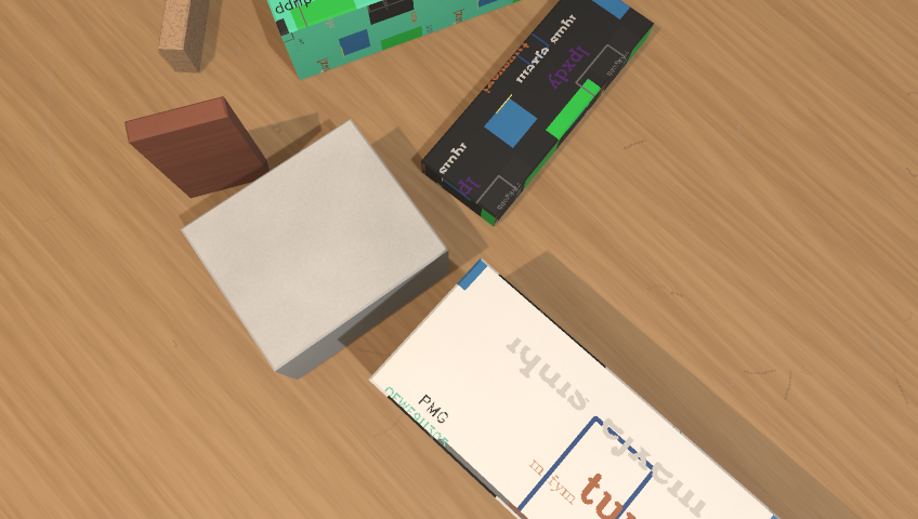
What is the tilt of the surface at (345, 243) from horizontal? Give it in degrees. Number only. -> 0
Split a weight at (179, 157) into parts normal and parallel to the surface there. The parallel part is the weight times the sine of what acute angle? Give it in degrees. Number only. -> 90
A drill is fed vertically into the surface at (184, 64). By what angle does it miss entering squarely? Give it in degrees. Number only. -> 90
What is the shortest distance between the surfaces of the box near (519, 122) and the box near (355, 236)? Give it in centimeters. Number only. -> 1.6
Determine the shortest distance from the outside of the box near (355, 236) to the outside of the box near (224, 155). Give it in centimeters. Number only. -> 1.5
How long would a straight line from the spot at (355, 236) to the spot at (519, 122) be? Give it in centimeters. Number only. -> 8.7
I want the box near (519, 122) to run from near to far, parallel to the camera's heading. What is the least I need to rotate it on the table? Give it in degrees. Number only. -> 37
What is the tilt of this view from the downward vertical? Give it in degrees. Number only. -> 14
